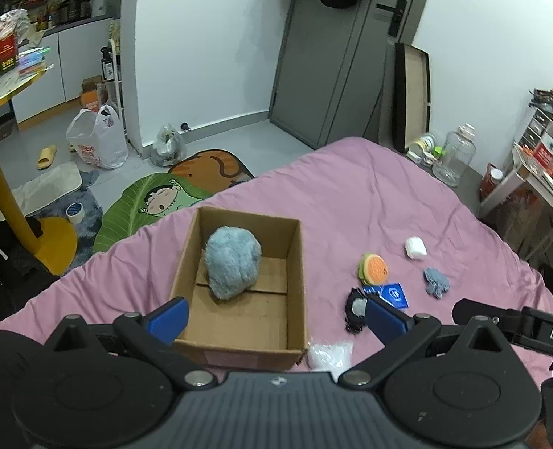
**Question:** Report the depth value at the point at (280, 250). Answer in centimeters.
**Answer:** Around 42.8 cm

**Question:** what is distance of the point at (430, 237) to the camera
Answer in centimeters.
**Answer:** Around 53.9 cm

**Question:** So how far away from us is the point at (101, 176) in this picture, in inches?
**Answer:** Around 44.8 in

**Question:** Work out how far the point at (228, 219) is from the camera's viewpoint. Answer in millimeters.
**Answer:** Around 386 mm

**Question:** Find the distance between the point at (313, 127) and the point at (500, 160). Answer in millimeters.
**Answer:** Around 1077 mm

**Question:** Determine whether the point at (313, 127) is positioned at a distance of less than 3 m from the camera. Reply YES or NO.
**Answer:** YES

